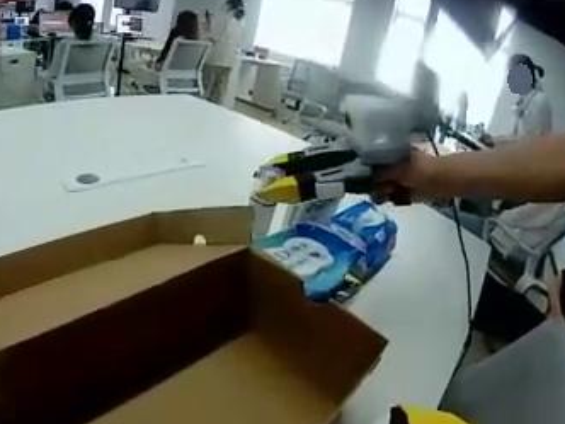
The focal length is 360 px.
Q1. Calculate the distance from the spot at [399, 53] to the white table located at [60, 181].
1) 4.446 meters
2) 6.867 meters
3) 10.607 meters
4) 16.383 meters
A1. 1)

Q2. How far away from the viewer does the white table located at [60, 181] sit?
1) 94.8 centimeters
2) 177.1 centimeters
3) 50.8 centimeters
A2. 3)

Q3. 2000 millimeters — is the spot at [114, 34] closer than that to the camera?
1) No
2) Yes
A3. 1)

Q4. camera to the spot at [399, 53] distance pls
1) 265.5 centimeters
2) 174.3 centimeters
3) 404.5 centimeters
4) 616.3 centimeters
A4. 3)

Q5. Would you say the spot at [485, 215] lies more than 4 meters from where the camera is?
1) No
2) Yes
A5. 1)

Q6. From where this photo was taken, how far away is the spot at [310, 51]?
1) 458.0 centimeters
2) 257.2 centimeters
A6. 1)

